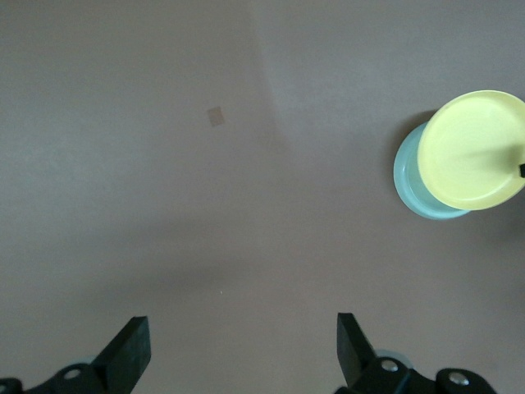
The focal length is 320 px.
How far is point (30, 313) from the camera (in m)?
0.596
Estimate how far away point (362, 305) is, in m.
0.598
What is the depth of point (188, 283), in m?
0.589
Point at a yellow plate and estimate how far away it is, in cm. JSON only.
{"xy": [471, 151], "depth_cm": 45.8}
